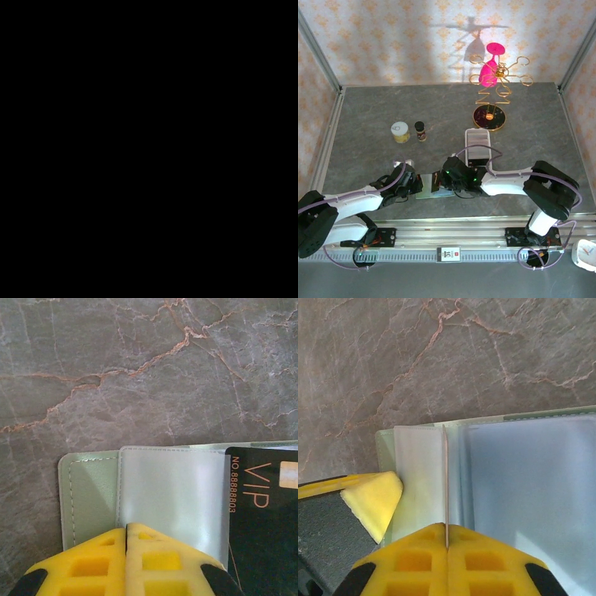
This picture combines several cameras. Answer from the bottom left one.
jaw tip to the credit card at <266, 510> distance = 0.060 m
